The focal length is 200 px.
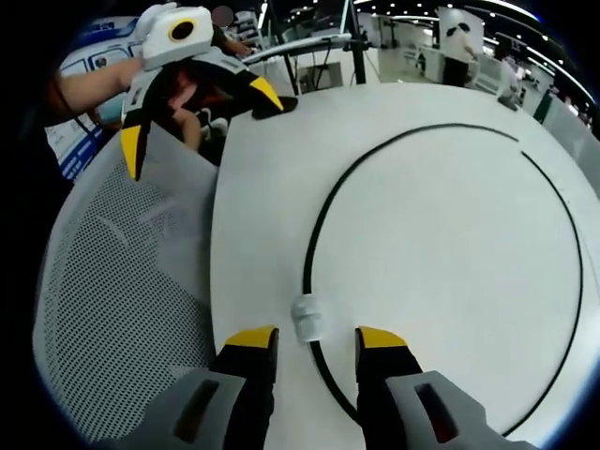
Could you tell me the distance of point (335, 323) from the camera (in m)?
0.132

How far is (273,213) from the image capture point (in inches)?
7.89

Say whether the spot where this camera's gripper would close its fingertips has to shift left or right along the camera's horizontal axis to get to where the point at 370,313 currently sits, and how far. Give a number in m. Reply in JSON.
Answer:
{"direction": "right", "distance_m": 0.041}

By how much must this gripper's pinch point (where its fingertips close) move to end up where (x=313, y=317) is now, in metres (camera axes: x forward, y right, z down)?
(0.010, -0.001, -0.001)

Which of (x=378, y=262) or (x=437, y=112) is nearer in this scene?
(x=378, y=262)

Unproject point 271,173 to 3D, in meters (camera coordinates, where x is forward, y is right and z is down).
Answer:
(0.237, -0.047, -0.075)

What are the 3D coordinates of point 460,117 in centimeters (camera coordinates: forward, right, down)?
(26.5, 31.3, -23.9)

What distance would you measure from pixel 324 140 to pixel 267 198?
12.5cm

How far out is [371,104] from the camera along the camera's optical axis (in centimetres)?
31.6

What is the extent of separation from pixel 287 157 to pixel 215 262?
16.1cm

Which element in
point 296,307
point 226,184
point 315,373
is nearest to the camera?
point 315,373

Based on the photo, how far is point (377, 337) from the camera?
3.44 inches

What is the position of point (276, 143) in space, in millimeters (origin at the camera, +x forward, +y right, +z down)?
(278, -50, -137)

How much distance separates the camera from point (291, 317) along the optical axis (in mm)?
140

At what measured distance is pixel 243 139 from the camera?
31.4cm

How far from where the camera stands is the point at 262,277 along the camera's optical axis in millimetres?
163

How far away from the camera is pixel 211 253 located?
0.187 m

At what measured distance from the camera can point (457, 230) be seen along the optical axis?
15.1 centimetres

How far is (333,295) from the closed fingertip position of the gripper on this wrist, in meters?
0.028

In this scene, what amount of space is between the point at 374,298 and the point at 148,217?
0.240 meters

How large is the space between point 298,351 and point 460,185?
238 mm

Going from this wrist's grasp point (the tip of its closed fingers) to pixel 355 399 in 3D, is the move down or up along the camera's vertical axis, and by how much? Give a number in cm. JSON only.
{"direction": "down", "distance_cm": 5.2}

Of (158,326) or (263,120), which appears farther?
(263,120)

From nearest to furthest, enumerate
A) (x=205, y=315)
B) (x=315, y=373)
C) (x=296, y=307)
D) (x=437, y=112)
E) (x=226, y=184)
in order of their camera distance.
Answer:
(x=315, y=373), (x=296, y=307), (x=205, y=315), (x=226, y=184), (x=437, y=112)

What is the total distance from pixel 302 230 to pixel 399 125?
0.241 m

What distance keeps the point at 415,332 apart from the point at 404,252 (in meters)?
0.066

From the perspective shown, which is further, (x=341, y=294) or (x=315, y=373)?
(x=341, y=294)
